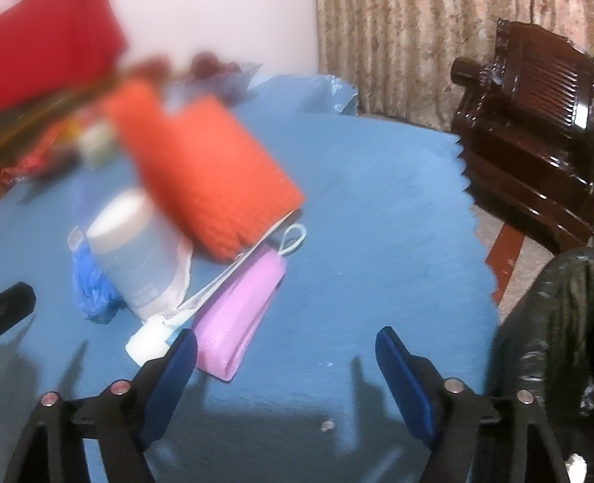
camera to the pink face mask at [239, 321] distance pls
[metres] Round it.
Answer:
about 0.15 m
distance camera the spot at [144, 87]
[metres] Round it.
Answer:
about 0.11 m
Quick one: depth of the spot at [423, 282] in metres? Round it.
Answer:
about 0.18 m
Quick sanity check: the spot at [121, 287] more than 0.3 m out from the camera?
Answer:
no
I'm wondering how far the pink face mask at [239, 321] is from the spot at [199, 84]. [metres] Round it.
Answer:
about 0.55 m
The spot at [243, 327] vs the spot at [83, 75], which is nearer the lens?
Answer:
the spot at [243, 327]
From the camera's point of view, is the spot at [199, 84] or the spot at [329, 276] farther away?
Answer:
the spot at [199, 84]
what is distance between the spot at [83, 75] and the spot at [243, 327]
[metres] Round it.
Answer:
about 1.36 m
